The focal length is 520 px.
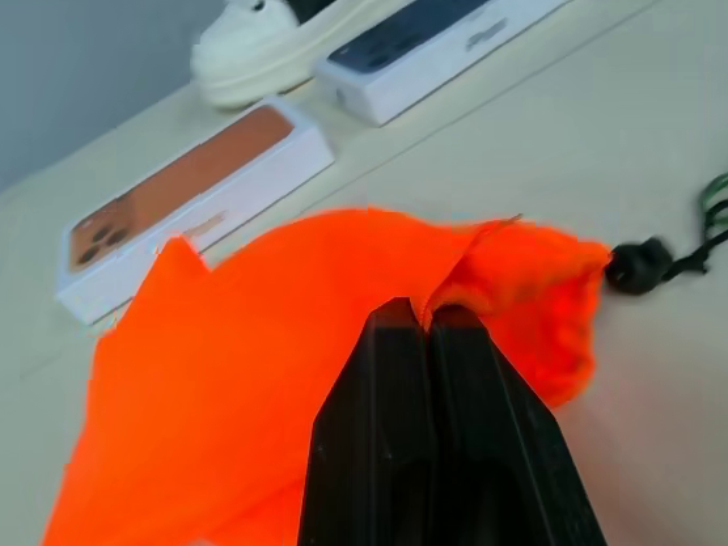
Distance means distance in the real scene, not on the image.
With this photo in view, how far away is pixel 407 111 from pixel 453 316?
25.8cm

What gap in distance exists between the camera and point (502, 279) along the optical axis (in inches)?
4.07

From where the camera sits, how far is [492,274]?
103 mm

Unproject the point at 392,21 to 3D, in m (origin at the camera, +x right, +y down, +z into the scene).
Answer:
(0.020, -0.178, 0.363)

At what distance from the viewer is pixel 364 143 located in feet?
1.025

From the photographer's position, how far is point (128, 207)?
1.100ft

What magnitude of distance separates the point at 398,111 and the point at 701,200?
187 mm

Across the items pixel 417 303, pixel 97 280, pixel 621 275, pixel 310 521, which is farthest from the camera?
pixel 97 280

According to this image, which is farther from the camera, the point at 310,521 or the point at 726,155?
the point at 726,155

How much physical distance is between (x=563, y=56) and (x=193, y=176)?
9.08 inches

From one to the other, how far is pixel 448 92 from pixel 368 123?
0.173 ft

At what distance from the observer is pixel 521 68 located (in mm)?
295

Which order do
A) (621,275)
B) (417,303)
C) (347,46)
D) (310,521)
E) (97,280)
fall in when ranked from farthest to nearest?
(347,46), (97,280), (621,275), (417,303), (310,521)

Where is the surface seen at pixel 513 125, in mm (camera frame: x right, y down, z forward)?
(75, -74, 258)

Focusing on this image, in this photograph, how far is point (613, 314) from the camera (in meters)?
0.157

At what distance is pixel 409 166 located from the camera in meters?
0.273

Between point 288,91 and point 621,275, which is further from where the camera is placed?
point 288,91

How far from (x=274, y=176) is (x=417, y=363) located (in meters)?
0.250

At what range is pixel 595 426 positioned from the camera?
0.440ft

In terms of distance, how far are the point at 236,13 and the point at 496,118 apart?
0.273 meters

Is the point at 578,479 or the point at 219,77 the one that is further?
the point at 219,77

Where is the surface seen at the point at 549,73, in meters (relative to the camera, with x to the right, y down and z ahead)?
(0.100, -0.108, 0.277)

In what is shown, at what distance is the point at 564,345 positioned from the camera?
133 mm
